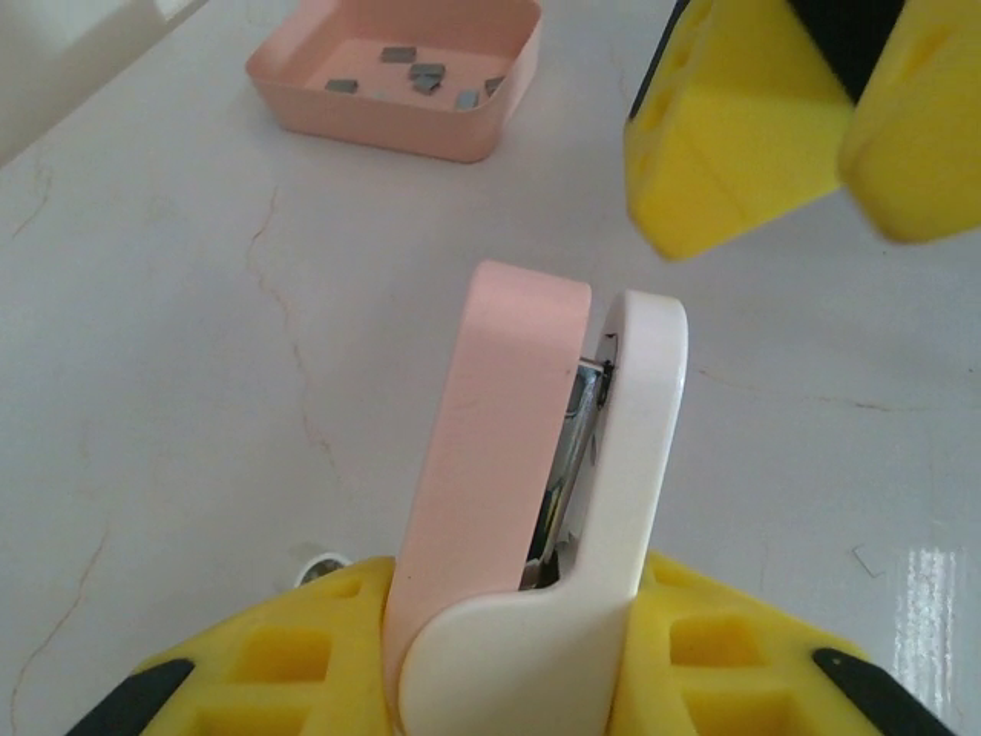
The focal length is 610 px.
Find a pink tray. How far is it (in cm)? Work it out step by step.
Location: (385, 140)
Edge pixels: (252, 81), (529, 81)
Apparent size = 529 - 252 = 277 px
Real size ~ 18.7 cm
Distance from the camera = focal length * real size / apparent size = 610 * 18.7 / 277 = 41.2 cm
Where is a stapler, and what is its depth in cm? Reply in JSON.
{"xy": [529, 445], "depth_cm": 7.2}
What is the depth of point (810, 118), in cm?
12.7
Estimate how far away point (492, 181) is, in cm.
38.5
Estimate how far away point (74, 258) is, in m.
0.38
